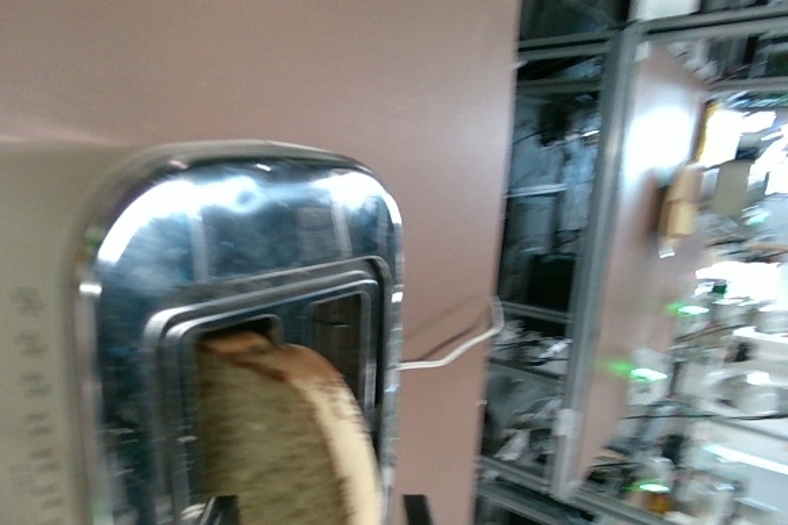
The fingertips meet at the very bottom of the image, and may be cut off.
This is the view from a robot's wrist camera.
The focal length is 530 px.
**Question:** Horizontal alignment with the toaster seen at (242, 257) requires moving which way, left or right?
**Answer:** left

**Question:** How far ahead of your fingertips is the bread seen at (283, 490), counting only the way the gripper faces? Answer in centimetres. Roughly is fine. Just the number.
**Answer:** 1

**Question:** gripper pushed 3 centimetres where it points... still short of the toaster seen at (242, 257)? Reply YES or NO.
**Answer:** NO.

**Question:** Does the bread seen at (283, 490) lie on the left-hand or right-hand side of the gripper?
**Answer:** left

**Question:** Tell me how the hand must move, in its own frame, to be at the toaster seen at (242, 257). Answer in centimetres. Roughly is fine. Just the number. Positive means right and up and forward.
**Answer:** (-2, 8, 1)

